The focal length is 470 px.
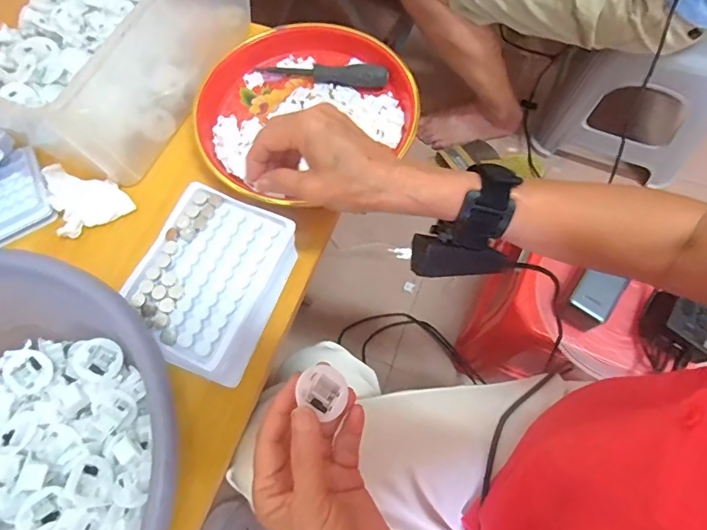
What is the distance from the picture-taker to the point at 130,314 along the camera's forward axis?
30.1 cm

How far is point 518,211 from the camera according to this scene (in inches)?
12.83

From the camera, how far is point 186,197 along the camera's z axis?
381mm

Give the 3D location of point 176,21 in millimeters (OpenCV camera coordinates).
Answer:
(-193, -267, 510)

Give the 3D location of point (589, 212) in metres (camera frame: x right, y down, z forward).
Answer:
(0.159, -0.036, 0.316)

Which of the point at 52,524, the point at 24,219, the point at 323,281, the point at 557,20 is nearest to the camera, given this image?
the point at 52,524

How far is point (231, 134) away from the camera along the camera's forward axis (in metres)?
0.476

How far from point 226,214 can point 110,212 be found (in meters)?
0.143

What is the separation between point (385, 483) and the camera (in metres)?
0.380

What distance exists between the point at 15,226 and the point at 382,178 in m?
0.354

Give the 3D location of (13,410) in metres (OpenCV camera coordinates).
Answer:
(-0.256, 0.110, 0.351)

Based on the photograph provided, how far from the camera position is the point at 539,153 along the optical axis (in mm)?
1044

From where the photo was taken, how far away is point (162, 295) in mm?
350

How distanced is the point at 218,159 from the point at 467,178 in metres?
0.258

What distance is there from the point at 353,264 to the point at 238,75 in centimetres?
45.3

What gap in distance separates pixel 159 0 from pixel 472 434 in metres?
0.547

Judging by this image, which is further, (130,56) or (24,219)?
(130,56)

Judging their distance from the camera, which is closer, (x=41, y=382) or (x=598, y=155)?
(x=41, y=382)

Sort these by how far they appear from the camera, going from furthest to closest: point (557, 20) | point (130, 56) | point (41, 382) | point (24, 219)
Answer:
point (557, 20) > point (130, 56) > point (24, 219) > point (41, 382)

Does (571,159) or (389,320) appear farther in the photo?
(571,159)

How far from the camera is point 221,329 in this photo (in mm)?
346

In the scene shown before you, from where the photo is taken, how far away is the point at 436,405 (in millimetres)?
421

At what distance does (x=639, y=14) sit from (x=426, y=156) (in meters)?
0.480
